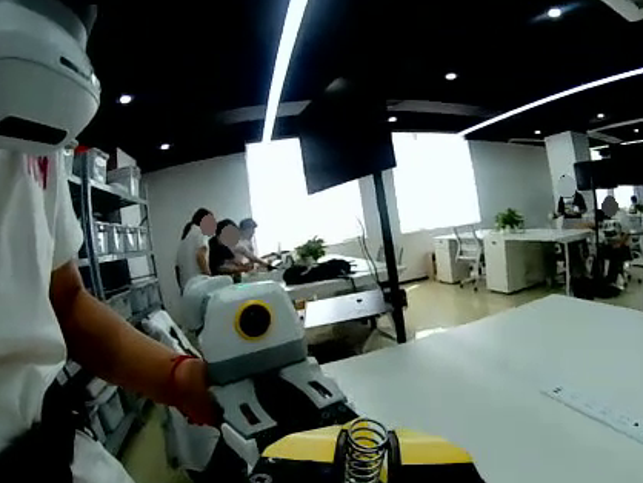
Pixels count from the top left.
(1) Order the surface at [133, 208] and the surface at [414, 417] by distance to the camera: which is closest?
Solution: The surface at [414, 417].
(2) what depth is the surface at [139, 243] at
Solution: Approx. 281 cm.
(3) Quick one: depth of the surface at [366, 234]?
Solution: Approx. 502 cm.
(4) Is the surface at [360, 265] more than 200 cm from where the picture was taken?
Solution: Yes.
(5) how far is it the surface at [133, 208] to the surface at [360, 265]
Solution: Approx. 265 cm.
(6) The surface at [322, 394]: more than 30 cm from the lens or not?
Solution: No.
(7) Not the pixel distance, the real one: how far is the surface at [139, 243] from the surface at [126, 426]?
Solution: Approx. 175 cm.
